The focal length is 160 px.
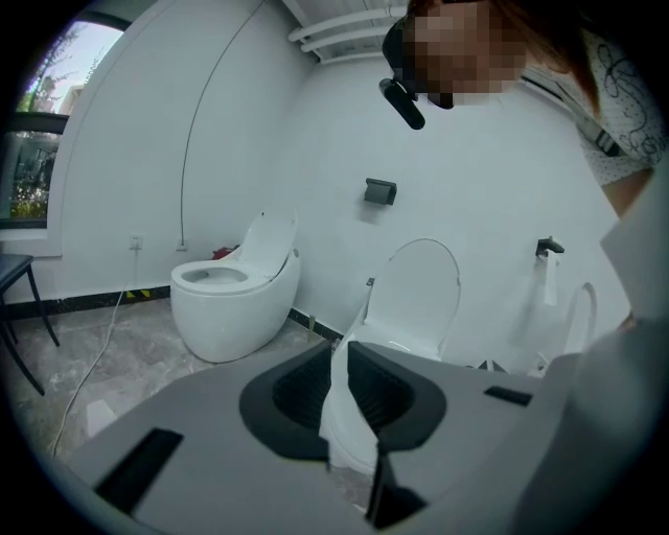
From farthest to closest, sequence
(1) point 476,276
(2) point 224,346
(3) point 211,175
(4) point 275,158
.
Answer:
(4) point 275,158 > (3) point 211,175 > (1) point 476,276 > (2) point 224,346

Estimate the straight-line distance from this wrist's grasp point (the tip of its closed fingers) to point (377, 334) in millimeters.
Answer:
531

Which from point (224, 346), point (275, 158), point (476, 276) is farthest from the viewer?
point (275, 158)

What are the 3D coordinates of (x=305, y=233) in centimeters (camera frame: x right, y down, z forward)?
(-22.6, -23.6, 113.5)

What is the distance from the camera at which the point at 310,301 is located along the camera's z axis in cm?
113.9

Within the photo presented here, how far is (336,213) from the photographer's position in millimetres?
1037

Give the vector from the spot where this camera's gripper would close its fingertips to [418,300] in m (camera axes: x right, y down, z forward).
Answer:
(0.321, 0.087, 0.474)

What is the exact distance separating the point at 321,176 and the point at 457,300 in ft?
3.709

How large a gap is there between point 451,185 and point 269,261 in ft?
3.660

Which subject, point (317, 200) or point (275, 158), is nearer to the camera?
point (317, 200)

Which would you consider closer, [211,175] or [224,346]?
[224,346]

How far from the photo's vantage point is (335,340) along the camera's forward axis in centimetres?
106.1

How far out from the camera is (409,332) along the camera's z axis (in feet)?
1.889

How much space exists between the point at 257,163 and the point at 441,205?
1451 mm

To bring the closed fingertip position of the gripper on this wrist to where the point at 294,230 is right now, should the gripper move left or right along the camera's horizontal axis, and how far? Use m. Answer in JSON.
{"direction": "left", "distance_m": 0.218}

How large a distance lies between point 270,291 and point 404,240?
2.522ft

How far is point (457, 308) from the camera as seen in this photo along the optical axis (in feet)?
1.713

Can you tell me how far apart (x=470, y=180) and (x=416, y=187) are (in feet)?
1.128

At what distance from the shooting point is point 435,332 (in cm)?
54.3

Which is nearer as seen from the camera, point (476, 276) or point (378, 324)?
point (378, 324)

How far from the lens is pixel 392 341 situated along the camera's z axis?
56.0 cm

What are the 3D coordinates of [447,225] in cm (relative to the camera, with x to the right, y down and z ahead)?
(63.2, -23.0, 77.5)

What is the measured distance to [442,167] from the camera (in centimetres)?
75.7

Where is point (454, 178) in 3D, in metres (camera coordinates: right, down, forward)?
(0.696, -0.519, 0.737)

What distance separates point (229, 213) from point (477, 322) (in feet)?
6.236

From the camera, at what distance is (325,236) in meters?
1.074

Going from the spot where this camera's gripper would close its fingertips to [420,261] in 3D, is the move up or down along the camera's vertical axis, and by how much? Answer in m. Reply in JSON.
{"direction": "up", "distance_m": 0.069}
